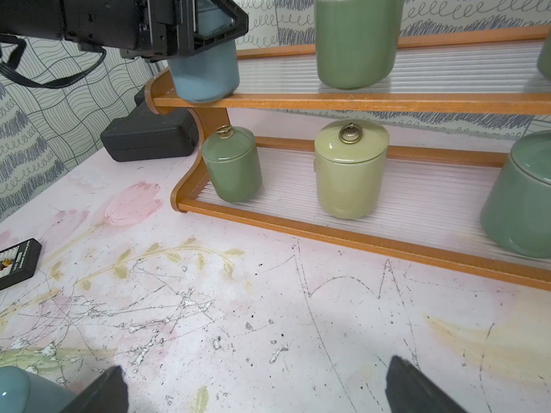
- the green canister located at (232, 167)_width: 7.1 cm
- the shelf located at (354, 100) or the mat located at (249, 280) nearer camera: the shelf
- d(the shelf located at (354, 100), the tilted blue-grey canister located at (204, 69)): 15.5 cm
